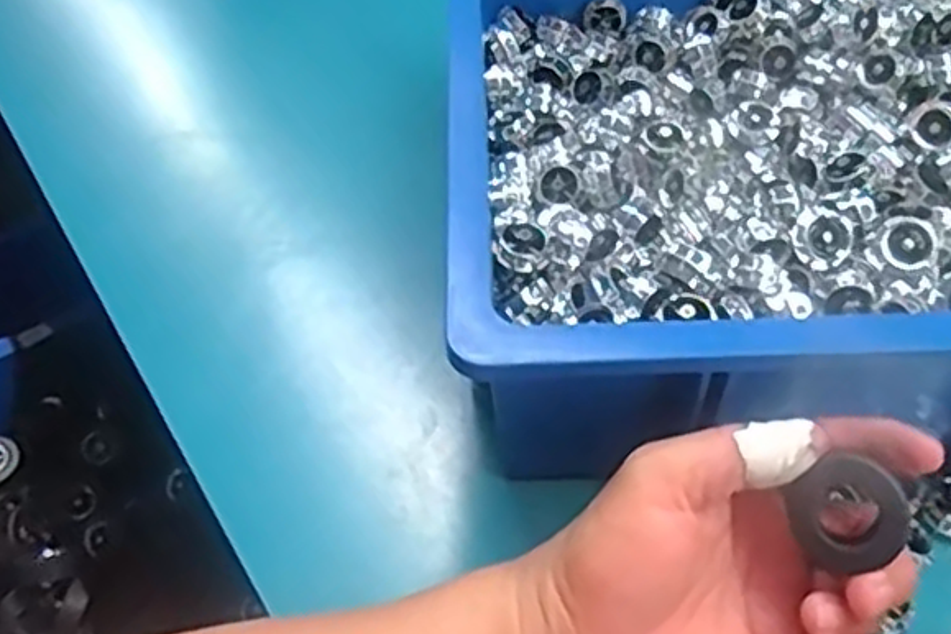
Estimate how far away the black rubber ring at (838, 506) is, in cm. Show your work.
Opposite edges: (786, 514), (911, 514)
Actual size ≈ 4.0 cm
Size in pixels = 911 - 786 = 125 px
Focal length ≈ 940 px
Distance = focal length · actual size / size in pixels = 940 · 4.0 / 125 = 30.1 cm
